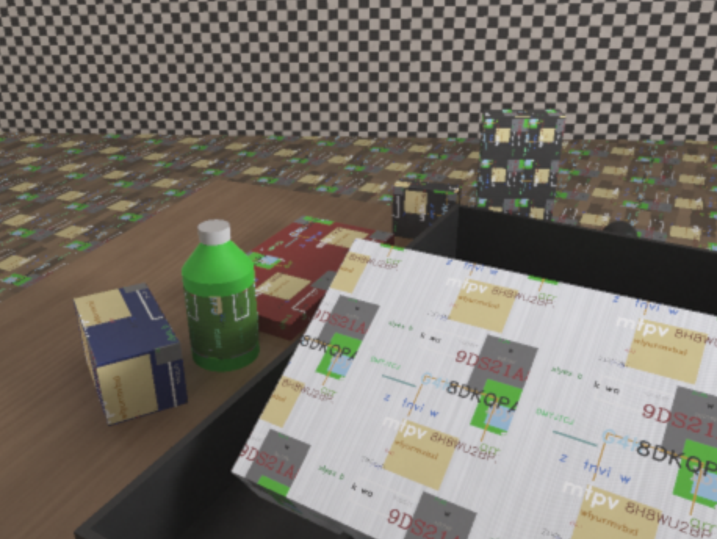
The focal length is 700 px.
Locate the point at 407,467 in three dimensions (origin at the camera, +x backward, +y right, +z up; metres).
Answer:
(-0.429, 0.029, -0.120)

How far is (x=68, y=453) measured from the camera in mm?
572

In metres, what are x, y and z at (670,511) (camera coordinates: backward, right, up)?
(-0.383, 0.161, -0.126)

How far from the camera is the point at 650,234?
2.735 meters

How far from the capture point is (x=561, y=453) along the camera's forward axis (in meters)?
0.413

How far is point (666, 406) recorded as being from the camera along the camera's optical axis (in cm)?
41.5

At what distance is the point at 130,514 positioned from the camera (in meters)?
0.440

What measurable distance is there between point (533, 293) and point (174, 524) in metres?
0.295

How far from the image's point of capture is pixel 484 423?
1.422 feet

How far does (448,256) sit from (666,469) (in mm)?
497

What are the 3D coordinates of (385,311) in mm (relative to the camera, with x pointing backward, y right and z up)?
(-497, 18, -29)

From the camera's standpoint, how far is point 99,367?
57.6 cm

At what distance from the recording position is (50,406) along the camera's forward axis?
62.7 cm

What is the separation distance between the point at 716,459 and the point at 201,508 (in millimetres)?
336

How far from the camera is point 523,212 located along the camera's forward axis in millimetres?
899
